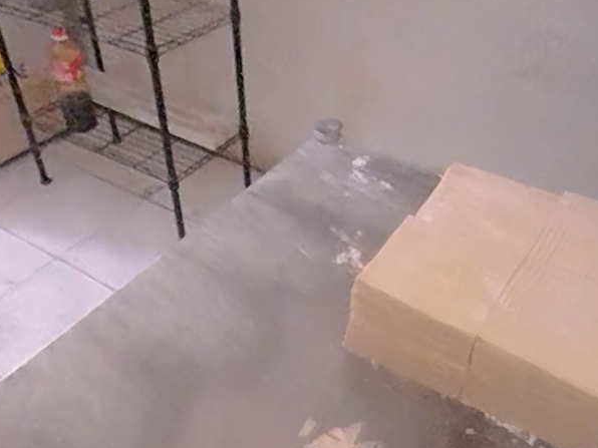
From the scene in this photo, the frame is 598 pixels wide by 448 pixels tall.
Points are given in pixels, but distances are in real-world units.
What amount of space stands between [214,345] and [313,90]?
4.150 ft

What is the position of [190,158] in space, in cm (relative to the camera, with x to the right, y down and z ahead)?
(-27.3, -16.4, 159.1)

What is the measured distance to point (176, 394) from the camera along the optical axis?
0.366 metres

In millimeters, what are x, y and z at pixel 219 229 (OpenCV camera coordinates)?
(-59, 4, 472)

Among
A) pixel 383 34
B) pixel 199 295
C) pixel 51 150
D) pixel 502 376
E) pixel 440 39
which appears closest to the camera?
pixel 502 376

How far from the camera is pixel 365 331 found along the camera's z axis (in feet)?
1.241

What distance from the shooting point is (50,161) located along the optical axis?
6.034 ft

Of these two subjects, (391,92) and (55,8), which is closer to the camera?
(391,92)

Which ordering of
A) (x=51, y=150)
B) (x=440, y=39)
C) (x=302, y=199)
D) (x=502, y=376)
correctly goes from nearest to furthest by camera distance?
(x=502, y=376)
(x=302, y=199)
(x=440, y=39)
(x=51, y=150)

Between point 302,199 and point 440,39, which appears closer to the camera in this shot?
point 302,199

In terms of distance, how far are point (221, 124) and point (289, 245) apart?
1134mm

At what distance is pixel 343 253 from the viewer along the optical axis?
0.458 m

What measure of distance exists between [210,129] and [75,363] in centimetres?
123.2

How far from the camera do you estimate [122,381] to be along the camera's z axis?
0.372m

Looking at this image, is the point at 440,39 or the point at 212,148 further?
the point at 212,148

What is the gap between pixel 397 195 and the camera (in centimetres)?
50.5

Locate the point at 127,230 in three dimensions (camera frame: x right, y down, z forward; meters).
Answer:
(-0.488, 0.017, 1.821)

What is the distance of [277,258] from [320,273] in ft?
0.110

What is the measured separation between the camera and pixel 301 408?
361 millimetres

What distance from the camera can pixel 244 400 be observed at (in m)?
0.364

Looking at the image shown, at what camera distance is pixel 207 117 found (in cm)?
156.4

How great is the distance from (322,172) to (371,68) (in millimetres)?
961

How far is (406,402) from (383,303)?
0.202 feet
